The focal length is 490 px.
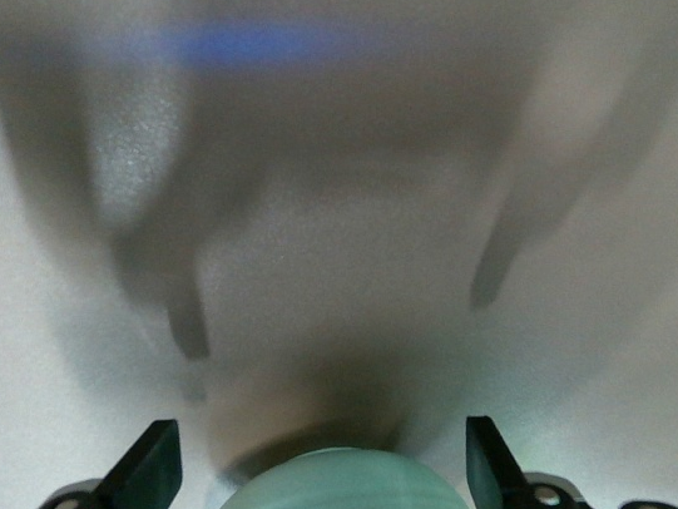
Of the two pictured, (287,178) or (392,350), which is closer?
(287,178)

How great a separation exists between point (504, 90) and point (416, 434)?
0.16m

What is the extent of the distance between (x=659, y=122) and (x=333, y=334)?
117mm

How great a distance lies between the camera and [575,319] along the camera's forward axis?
183mm

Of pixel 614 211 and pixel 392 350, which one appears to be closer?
pixel 614 211

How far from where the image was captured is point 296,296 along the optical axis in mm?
154

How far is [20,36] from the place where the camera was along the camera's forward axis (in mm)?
96

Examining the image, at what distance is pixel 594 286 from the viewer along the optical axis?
17.1 centimetres

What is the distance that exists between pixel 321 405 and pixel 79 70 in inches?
5.72

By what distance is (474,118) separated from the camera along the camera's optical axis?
0.12 meters

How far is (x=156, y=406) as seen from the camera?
18.2cm

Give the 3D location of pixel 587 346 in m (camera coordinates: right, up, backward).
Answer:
(0.103, -0.038, -0.197)

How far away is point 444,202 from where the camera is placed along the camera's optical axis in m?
0.14

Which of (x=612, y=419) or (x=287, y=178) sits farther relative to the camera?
(x=612, y=419)

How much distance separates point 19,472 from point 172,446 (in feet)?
0.32

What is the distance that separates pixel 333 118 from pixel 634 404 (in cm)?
22.3

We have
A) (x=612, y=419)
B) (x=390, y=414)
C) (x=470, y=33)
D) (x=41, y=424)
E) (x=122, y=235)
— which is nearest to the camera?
(x=470, y=33)

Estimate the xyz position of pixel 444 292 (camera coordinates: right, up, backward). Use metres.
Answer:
(0.035, -0.013, -0.162)

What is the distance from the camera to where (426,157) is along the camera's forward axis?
0.13m

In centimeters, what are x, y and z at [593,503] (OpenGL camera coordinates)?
(17.6, -17.2, -32.9)

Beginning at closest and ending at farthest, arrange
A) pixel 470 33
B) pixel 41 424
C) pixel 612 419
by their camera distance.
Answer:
pixel 470 33, pixel 41 424, pixel 612 419

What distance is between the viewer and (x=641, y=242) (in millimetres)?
160

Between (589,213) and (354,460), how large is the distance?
12.5 cm
